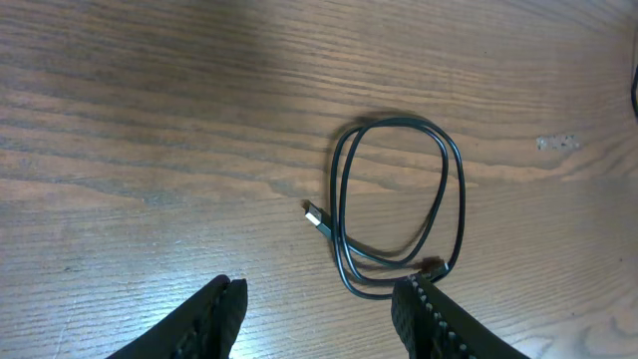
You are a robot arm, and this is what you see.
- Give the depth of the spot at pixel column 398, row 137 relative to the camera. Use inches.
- roughly 11.0 in
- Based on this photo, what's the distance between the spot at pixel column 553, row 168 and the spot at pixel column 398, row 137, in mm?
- roughly 225 mm
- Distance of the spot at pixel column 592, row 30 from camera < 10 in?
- no
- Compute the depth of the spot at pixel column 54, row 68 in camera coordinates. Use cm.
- roughly 17.9 cm
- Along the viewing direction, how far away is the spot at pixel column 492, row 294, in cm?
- roughly 32.3 cm
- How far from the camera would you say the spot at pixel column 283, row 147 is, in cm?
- roughly 23.5 cm
